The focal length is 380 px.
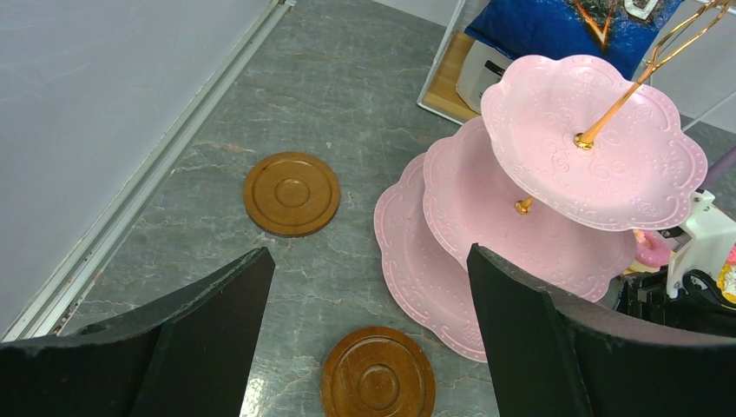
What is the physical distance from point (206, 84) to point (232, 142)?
139mm

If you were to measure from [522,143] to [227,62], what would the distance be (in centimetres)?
45.7

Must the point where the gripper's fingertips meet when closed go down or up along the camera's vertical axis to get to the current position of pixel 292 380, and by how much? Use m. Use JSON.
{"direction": "down", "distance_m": 0.141}

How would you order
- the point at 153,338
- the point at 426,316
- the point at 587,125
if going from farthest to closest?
the point at 426,316, the point at 587,125, the point at 153,338

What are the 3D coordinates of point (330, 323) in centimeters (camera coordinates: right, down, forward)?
(-4.4, 11.6, 37.9)

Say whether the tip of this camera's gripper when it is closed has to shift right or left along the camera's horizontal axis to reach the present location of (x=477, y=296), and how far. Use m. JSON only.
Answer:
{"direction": "right", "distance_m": 0.040}

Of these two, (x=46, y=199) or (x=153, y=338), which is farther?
(x=46, y=199)

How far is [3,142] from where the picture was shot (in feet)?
0.98

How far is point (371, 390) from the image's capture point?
1.147ft

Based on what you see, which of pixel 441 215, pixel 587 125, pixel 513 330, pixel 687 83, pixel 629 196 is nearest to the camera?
pixel 513 330

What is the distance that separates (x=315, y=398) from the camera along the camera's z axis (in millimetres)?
344

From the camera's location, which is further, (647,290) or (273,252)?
(273,252)

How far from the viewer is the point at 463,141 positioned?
372mm

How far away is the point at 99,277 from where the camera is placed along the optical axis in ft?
1.19

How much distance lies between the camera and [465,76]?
0.53 m

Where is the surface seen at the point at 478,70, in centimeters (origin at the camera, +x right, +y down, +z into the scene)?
(14.0, -18.5, 49.9)

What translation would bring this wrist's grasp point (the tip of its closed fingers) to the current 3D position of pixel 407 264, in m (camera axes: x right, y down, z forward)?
(0.039, 0.043, 0.268)

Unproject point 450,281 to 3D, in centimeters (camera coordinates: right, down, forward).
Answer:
(8.5, 8.1, 41.9)

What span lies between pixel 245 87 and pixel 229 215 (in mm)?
195

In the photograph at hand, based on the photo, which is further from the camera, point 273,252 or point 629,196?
point 273,252

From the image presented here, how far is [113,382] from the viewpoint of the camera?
0.06 metres

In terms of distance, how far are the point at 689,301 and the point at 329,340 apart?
303 mm

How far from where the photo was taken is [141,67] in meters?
0.41

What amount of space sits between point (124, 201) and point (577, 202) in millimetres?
471

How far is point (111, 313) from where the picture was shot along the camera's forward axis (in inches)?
13.70

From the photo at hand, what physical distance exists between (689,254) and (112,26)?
21.37 inches

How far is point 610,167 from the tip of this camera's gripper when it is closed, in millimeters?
210
